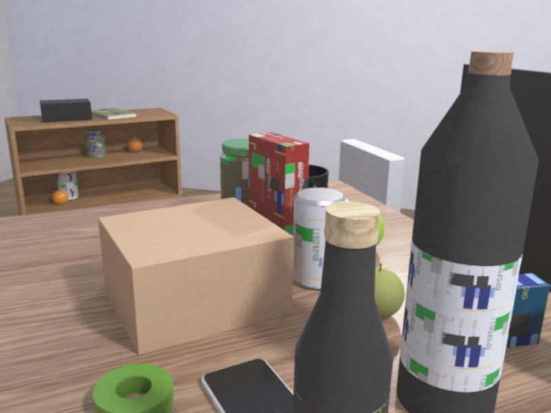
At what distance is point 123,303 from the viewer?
59.3 cm

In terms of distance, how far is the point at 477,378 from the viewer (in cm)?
44.6

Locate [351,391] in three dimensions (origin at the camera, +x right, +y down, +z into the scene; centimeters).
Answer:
(4.3, 10.4, 30.4)

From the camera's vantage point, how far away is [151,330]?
55.7 cm

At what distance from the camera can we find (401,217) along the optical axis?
3.178ft

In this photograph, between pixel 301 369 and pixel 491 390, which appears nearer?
pixel 301 369

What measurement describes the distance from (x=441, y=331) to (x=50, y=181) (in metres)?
2.080

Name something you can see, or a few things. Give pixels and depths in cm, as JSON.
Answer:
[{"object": "can", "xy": [310, 234], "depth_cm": 67.4}, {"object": "bottle", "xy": [466, 246], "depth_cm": 40.9}]

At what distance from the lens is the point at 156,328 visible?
0.560 m

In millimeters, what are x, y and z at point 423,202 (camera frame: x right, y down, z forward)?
(118, -3, 430)

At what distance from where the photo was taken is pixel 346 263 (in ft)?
0.970

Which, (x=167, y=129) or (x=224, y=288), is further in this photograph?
(x=167, y=129)

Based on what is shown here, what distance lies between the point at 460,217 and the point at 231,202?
37.4 cm

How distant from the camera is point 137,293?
538 millimetres

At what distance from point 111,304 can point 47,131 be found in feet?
5.608

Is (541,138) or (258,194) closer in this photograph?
(258,194)

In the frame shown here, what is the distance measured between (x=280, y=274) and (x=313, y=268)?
82mm

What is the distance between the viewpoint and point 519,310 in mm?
569
